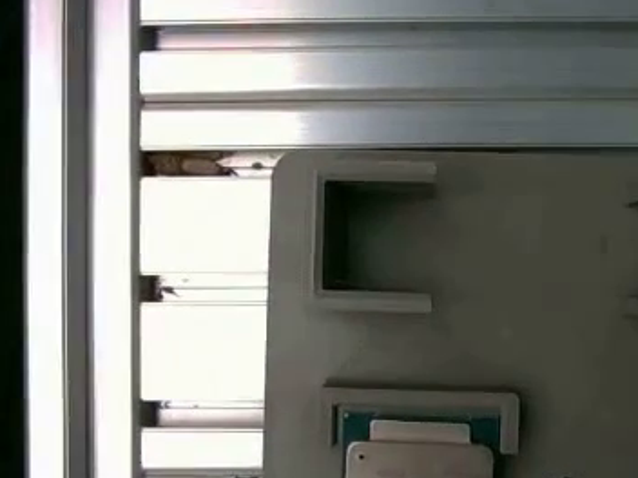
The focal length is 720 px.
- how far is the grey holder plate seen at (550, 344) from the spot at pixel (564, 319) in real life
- Approx. 9 millimeters.
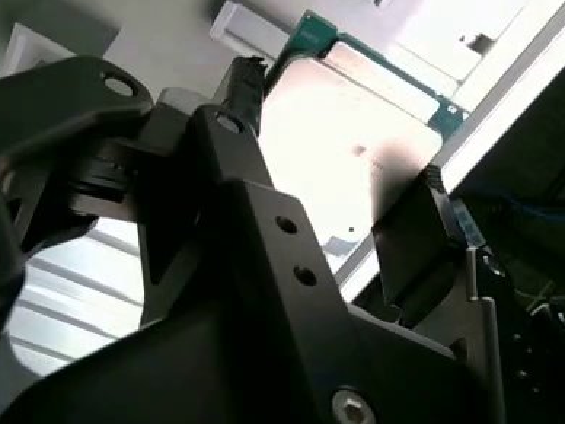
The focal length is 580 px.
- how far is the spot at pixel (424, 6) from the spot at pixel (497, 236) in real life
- Approx. 1173 millimeters.
